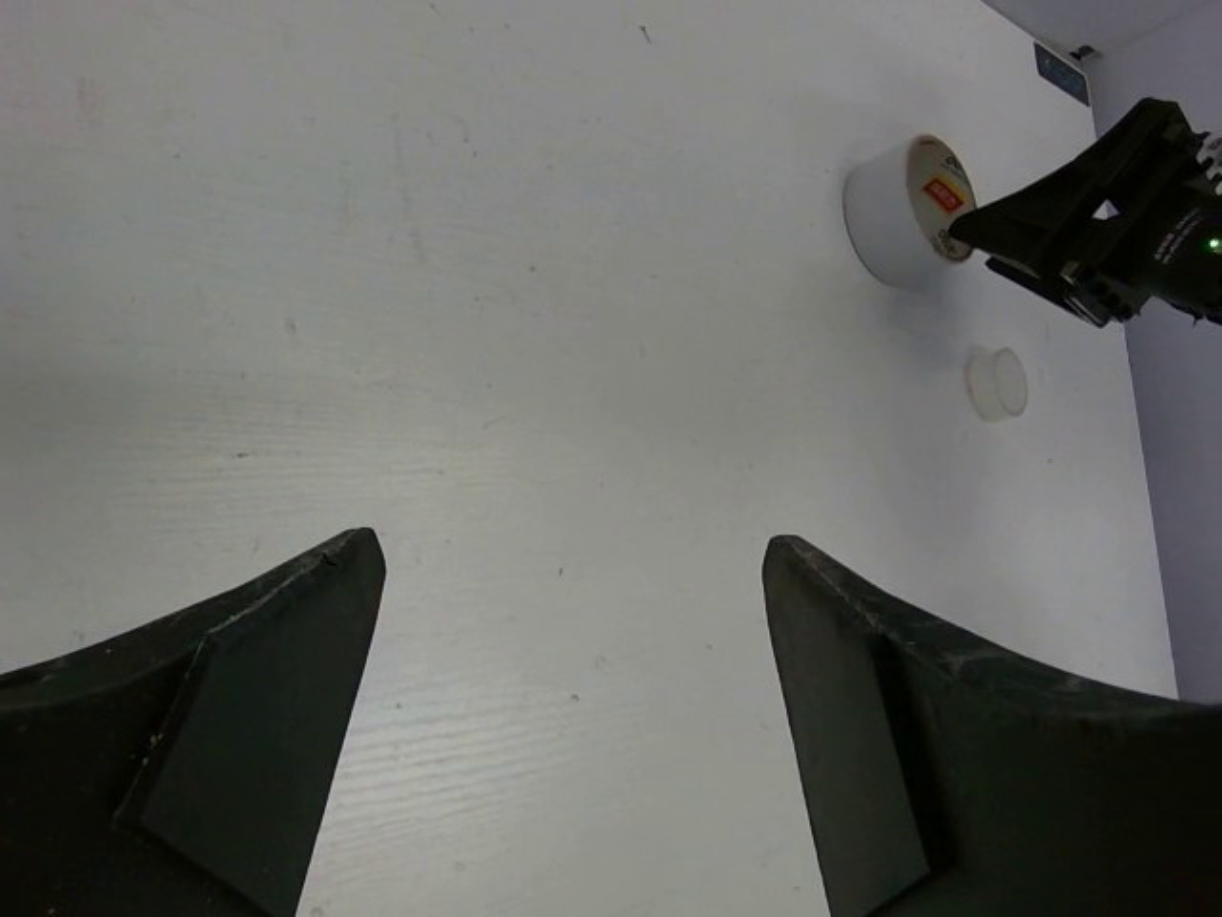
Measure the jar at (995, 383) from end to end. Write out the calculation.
Physical size ≈ 5.4 cm
Edge pixels: (995, 352), (995, 421)
Size in the image = 421 − 352 = 69 px
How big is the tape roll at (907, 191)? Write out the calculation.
Physical size ≈ 8.3 cm
Edge pixels: (881, 153), (940, 271)
Size in the image = √((940 − 881)² + (271 − 153)²) = 132 px
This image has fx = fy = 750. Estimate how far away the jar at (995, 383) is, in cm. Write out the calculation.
Distance from the camera = focal length × physical size / size in the image = 750 × 5.4 / 69 = 58.7 cm
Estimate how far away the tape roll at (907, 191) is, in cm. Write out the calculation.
Distance from the camera = focal length × physical size / size in the image = 750 × 8.3 / 132 = 47.2 cm
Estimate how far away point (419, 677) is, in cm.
29.1
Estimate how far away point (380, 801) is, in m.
0.277
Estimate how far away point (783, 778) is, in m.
0.394
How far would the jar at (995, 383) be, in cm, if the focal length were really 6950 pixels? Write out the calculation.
Distance from the camera = focal length × physical size / size in the image = 6950 × 5.4 / 69 = 543.9 cm
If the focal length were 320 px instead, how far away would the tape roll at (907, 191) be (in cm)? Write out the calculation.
Distance from the camera = focal length × physical size / size in the image = 320 × 8.3 / 132 = 20.1 cm
